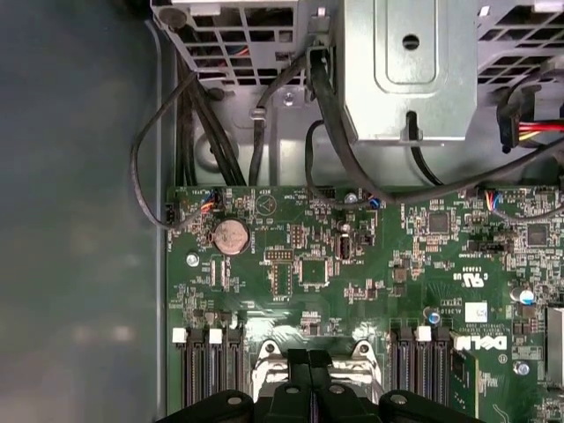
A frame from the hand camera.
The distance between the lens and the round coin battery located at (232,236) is 20.3 centimetres.
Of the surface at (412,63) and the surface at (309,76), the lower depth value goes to the surface at (412,63).
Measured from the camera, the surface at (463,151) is 21.9 centimetres away.
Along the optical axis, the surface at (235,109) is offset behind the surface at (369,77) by 10.2 centimetres.
